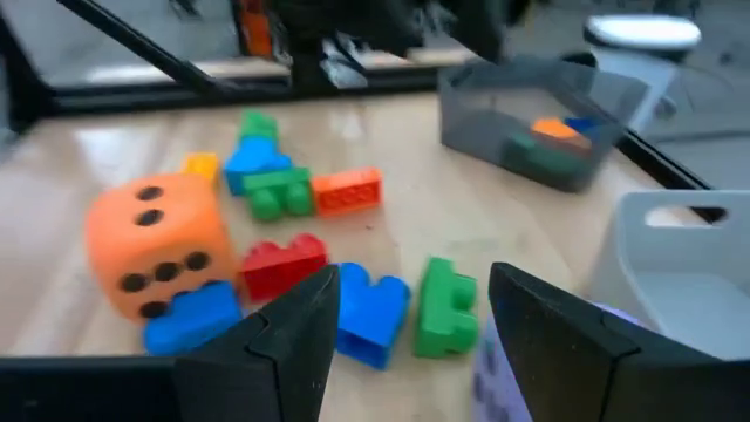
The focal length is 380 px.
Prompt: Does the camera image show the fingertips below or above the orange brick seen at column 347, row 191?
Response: below

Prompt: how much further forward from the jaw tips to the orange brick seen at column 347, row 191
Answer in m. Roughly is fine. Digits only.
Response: 0.24

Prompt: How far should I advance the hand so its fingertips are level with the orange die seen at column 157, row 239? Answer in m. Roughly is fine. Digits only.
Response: 0.11

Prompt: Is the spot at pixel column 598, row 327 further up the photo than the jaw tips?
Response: no

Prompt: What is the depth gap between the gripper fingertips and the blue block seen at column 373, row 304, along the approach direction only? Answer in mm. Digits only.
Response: 120

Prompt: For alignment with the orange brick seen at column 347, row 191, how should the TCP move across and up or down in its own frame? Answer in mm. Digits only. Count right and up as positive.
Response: [-38, -51]

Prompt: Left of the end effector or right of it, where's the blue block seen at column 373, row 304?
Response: left

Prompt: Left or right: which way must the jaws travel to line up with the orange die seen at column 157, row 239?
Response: left

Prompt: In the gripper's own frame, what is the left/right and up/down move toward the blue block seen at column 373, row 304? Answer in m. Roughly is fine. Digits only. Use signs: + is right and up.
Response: [-0.01, -0.09]

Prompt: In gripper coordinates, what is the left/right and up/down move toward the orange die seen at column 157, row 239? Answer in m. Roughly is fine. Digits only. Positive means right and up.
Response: [-0.14, -0.04]

